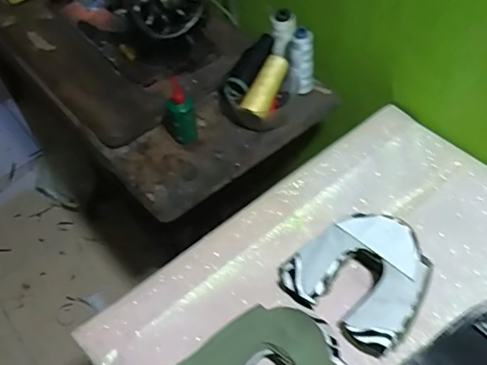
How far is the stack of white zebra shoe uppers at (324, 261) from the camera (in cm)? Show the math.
Edge pixels: (299, 248), (407, 330)
Actual span ≈ 17.4 cm
Span in the image = √((407 - 299)² + (330 - 248)²) = 136 px
Focal length ≈ 490 px
Distance from the camera = focal length × actual span / span in the image = 490 × 17.4 / 136 = 62.7 cm
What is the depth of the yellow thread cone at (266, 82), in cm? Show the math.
Edge pixels: (285, 58), (251, 113)
Actual span ≈ 10.9 cm
Span in the image = √((285 - 251)² + (113 - 58)²) = 65 px
Distance from the camera = focal length × actual span / span in the image = 490 × 10.9 / 65 = 82.2 cm
